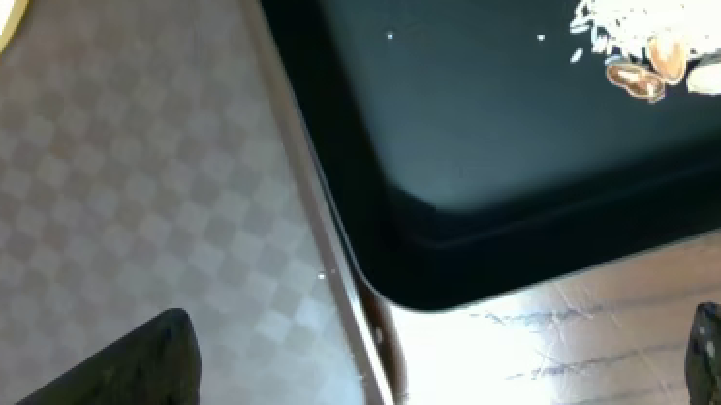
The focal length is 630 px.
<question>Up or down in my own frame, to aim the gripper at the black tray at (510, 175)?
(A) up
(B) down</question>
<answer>(B)</answer>
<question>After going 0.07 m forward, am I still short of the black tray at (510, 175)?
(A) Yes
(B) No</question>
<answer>(A)</answer>
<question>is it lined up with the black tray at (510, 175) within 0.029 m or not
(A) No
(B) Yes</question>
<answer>(A)</answer>
